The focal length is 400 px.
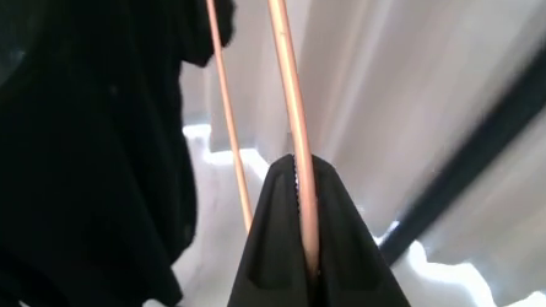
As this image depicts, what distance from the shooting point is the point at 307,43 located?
99.3 cm

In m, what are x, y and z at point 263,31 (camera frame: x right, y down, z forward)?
(-0.025, -0.306, 1.023)

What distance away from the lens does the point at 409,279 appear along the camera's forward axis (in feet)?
4.092

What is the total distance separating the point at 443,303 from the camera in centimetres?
121.7

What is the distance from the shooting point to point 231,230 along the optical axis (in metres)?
1.253

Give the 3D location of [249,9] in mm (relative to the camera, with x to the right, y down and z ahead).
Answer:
(-57, -349, 989)

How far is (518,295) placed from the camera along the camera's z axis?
1200 millimetres

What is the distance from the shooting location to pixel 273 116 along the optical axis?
1222 mm

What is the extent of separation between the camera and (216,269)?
1.171 meters

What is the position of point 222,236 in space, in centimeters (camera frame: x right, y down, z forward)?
(-15.8, 26.1, 123.5)

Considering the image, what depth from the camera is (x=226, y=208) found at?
1.298m

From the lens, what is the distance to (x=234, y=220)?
127.4 cm
